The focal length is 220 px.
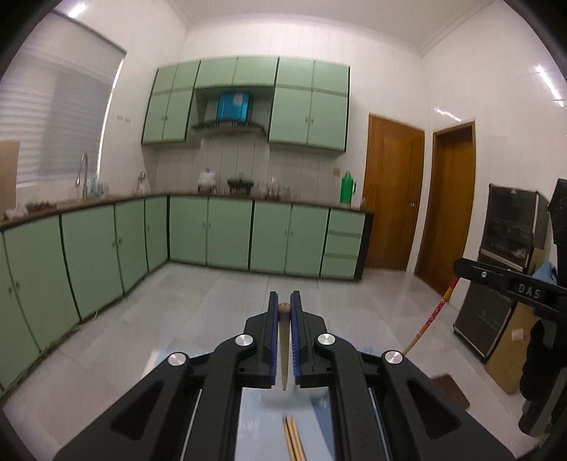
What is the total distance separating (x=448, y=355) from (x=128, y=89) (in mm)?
3803

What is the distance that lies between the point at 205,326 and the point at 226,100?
2.282 m

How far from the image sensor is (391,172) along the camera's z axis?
249.1cm

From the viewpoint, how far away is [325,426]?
0.296m

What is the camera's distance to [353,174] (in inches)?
98.86

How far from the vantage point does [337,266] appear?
7.270 feet

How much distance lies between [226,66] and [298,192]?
5.812 ft

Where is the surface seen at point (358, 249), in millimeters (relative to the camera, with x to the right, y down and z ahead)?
(777, 83, 2161)

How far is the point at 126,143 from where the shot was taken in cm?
175.5

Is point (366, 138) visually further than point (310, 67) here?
Yes

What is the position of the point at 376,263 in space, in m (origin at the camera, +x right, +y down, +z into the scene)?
(1.270, 0.309, 2.792)

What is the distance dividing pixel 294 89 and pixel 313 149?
69.6 cm

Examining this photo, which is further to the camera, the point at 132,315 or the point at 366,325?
the point at 366,325

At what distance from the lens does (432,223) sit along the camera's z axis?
2.457m

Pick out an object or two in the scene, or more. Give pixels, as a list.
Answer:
- dark cabinet (485, 313)
- plain wooden chopstick (284, 348)

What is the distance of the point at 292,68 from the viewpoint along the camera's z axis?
5.871ft

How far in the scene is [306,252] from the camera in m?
2.185

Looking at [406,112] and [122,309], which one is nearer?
[122,309]
